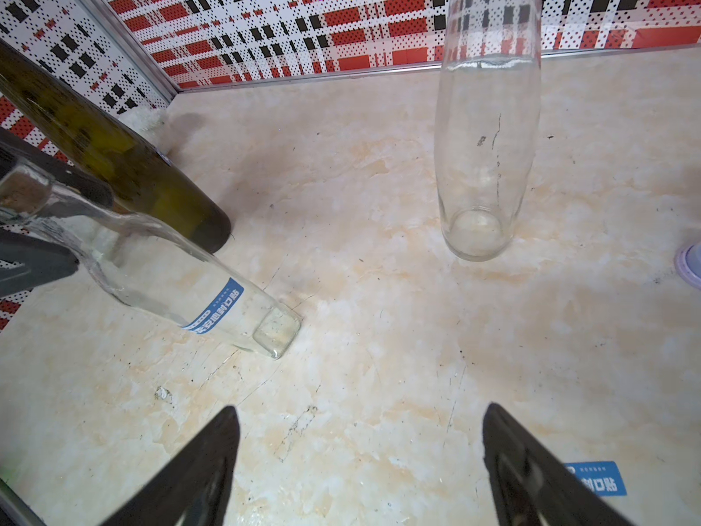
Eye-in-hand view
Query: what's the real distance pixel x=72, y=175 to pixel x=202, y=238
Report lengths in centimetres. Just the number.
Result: 24.5
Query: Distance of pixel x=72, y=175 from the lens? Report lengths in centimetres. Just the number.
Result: 18.5
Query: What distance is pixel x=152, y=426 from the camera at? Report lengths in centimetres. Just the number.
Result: 36.0
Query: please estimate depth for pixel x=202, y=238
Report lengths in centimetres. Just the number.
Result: 42.6
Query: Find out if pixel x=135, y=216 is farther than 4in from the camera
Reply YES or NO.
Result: YES.
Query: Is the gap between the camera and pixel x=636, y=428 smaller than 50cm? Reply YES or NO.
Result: YES.
